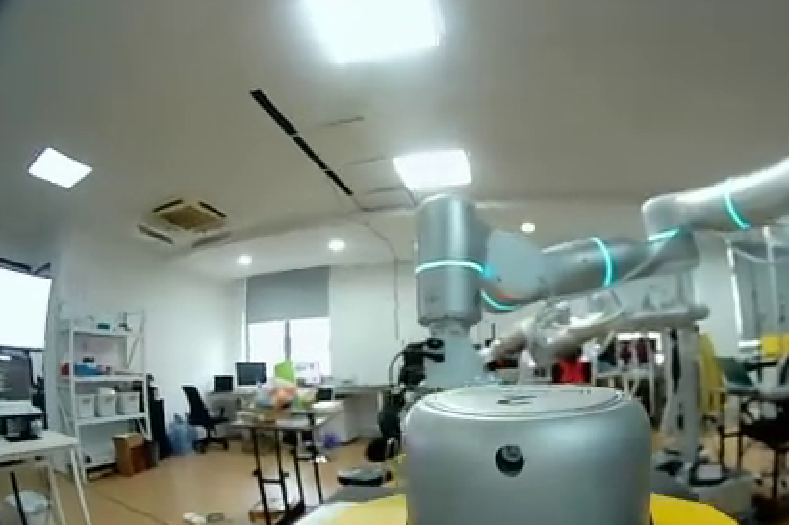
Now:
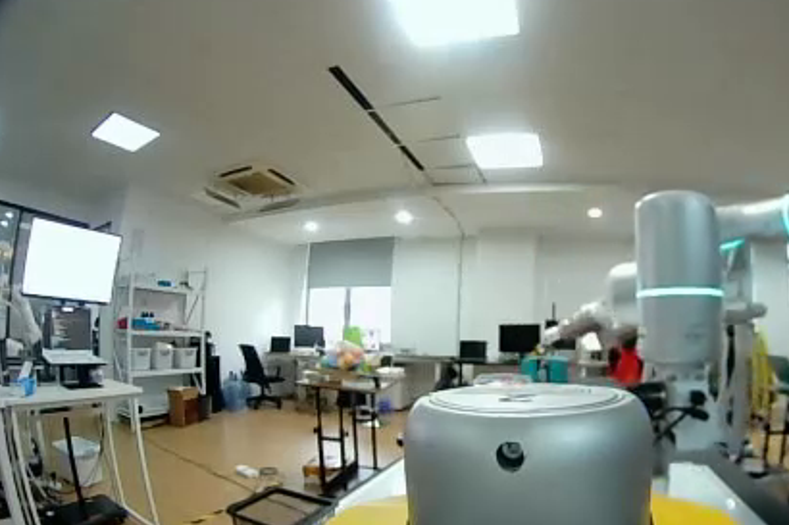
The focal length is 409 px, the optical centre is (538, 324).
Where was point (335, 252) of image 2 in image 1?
[272, 285]
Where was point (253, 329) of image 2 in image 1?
[195, 369]
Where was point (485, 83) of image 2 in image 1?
[408, 100]
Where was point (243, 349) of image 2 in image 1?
[186, 390]
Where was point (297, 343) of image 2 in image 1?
[240, 381]
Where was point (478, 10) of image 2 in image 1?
[396, 23]
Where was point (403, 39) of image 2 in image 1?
[324, 58]
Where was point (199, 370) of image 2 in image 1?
[143, 415]
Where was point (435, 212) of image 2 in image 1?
[368, 238]
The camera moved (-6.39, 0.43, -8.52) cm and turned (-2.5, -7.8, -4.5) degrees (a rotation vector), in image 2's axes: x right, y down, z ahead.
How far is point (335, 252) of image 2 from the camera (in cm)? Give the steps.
Match in image 1: (272, 285)
Lens distortion: too large to triangulate
Depth: about 505.6 cm
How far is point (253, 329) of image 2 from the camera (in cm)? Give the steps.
Match in image 1: (195, 369)
Lens distortion: too large to triangulate
Depth: about 451.4 cm
